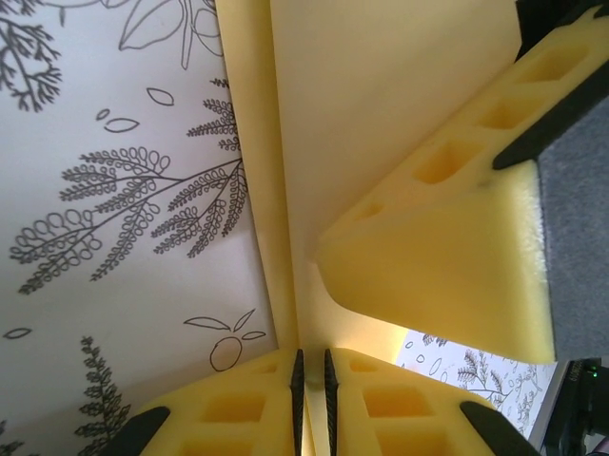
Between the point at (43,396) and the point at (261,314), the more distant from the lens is the point at (261,314).
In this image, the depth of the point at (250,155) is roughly 3.5 in.
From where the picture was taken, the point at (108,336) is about 2.7 in away.
